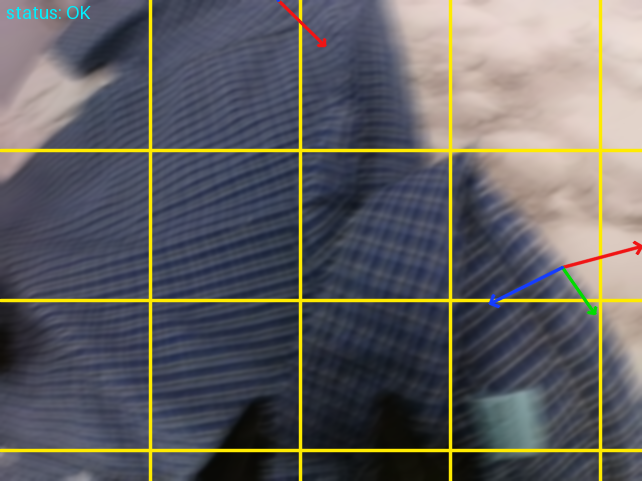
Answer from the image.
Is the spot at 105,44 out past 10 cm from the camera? yes
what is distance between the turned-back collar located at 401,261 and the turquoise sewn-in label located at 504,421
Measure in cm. around 6 cm
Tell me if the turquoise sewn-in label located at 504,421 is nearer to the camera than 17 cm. yes
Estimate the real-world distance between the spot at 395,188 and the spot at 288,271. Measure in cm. around 5 cm
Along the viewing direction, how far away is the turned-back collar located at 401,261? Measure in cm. around 10 cm
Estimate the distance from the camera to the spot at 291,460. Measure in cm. around 11 cm
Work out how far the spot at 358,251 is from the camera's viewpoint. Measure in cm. around 11 cm
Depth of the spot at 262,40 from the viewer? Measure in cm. around 19 cm
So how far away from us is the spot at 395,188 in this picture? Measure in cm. around 12 cm
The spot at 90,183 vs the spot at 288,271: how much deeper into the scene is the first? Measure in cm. around 7 cm
